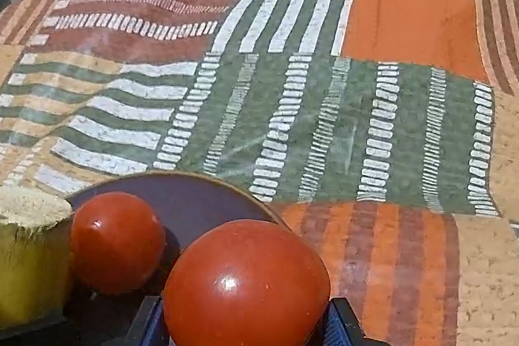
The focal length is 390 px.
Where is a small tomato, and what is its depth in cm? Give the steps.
Position in the image: (117, 243)
Endpoints: (119, 192), (119, 295)
Apparent size = 295 - 192 = 103 px
Physical size ~ 4.4 cm
Depth = focal length * physical size / apparent size = 390 * 4.4 / 103 = 16.7 cm
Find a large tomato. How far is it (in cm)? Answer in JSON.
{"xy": [247, 300], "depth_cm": 9.8}
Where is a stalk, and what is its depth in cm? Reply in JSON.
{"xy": [15, 262], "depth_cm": 10.1}
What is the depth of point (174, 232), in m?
0.181
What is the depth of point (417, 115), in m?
0.229
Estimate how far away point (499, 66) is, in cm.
24.4
